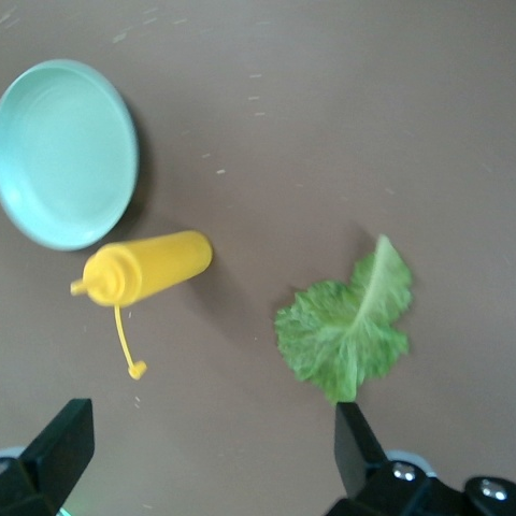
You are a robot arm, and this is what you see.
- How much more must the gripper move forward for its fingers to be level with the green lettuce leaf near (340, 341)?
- 221 mm forward.
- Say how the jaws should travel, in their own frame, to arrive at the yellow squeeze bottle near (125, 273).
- Go 76 mm left, 33 mm up and 148 mm forward.
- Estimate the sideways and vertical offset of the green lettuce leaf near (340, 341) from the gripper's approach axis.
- Aligning the claw with the green lettuce leaf near (340, 341) in the gripper's own frame takes 101 mm right and 42 mm down.
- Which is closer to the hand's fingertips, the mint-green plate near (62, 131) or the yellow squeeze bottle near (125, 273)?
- The yellow squeeze bottle is the nearer one.
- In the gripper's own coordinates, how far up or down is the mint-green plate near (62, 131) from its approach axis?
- In the gripper's own frame, the vertical correction needed to align with the mint-green plate near (62, 131) is 169 mm up.
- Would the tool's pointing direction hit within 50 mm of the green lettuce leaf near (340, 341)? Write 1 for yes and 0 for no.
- 0
